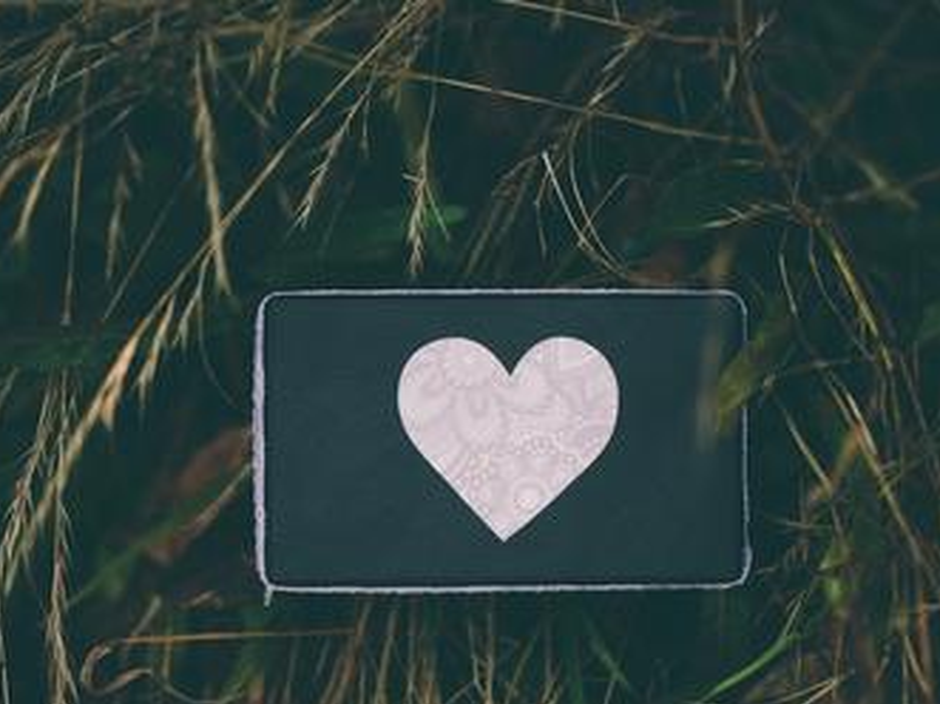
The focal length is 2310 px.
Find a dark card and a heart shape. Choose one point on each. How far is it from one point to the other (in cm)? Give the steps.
Dark card: at (495, 438), depth ≈ 71.6 cm
Heart shape: at (509, 421), depth ≈ 71.6 cm
Gap in the image plane ≈ 0.7 cm
Depth gap = 71.6 - 71.6 = 0.0 cm
Distance = √(gap in the image plane² + depth gap²) = √(0.7² + 0.0²) = 0.7 cm
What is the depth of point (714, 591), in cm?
74.0
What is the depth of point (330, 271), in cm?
73.4
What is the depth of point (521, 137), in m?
0.751
